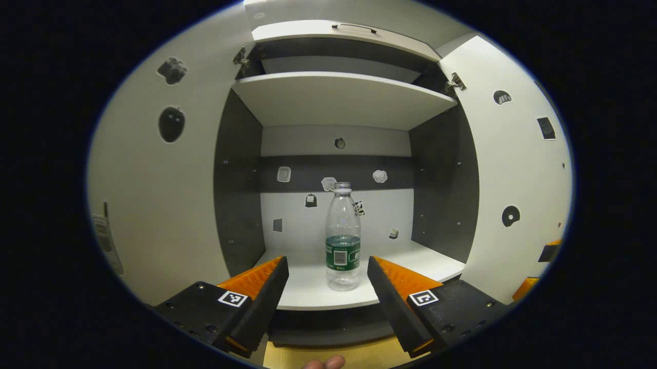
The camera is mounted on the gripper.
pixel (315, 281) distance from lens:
30.2 cm
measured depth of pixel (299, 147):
47.1 cm
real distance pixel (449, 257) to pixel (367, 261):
23.2 cm
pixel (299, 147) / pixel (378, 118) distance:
25.4 cm
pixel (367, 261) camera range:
39.7 cm
